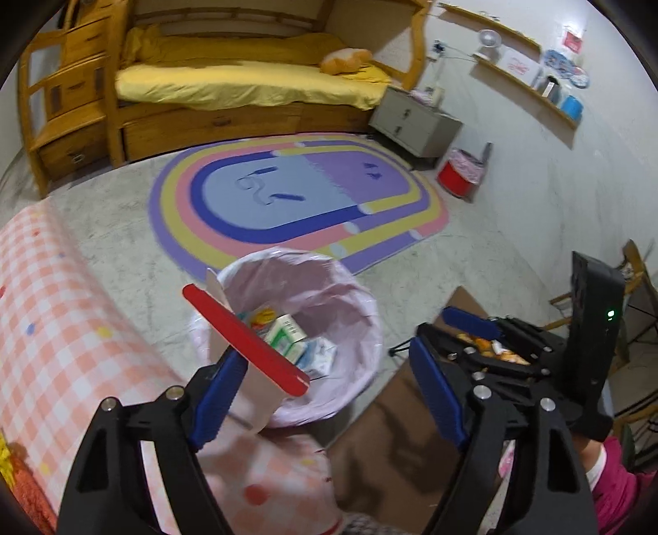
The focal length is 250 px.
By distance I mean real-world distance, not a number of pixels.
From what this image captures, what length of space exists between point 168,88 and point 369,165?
1085 millimetres

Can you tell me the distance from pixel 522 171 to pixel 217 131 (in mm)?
1775

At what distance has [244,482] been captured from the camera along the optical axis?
0.365 ft

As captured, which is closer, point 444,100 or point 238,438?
point 238,438

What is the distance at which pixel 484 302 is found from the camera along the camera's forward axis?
0.94 meters

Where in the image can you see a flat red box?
(247, 342)

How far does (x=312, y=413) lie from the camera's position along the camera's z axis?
26.9 cm

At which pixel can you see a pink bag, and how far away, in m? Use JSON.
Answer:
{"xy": [350, 296], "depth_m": 0.408}

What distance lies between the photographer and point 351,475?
0.695 feet

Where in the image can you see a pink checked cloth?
[49,321]

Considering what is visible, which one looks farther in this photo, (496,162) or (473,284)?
(496,162)

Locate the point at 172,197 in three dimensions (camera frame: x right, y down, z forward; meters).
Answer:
(-0.557, -0.287, 0.749)

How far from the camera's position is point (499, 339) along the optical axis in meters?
0.18

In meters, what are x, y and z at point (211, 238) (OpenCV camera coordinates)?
(-0.351, -0.121, 0.704)

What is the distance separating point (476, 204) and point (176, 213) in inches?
69.69

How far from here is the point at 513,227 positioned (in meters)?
1.36

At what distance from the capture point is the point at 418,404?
28.5cm

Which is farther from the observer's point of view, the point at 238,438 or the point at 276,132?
the point at 276,132

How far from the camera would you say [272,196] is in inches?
35.13

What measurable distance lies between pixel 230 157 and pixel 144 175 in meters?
0.39
